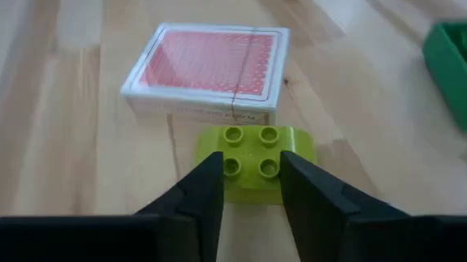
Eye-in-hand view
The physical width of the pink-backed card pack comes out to nine centimetres.
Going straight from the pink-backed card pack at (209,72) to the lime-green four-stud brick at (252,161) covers six centimetres.
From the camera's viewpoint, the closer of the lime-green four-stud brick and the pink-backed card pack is the lime-green four-stud brick.
